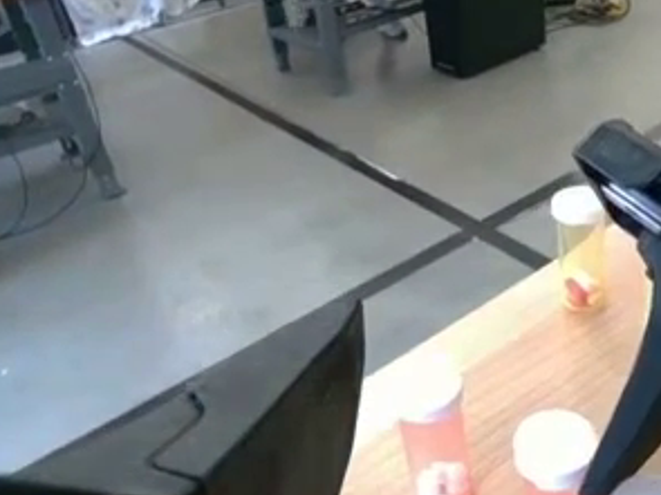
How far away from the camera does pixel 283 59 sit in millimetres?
3990

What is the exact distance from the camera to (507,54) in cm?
353.5

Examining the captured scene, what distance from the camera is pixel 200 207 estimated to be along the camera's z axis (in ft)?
9.207

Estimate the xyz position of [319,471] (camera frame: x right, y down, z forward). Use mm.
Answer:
(-1, 26, 87)

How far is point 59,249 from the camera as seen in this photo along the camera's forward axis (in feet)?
8.994

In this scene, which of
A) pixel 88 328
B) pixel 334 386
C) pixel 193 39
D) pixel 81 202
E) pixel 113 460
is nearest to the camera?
pixel 113 460

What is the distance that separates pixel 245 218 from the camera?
267.3 cm

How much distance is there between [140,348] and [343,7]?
8.201 ft

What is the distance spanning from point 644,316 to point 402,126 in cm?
281.2

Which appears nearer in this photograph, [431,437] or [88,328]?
[431,437]

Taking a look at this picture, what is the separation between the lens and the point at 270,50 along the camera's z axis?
4.343m

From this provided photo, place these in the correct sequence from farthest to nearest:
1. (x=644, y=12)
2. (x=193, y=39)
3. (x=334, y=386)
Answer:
(x=193, y=39), (x=644, y=12), (x=334, y=386)

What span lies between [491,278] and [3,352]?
1392 mm

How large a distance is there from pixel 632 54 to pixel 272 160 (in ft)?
5.986

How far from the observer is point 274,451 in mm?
73

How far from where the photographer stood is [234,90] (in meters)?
3.850

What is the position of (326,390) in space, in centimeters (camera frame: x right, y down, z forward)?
(0.0, 1.7, 8.8)

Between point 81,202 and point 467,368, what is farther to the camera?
point 81,202

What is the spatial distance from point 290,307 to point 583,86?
1822 mm

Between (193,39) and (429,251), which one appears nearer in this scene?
(429,251)

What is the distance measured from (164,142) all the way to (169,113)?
1.284 feet

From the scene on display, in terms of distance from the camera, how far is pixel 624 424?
0.672 feet

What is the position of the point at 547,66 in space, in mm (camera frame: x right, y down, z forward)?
(1063, -895, 3416)
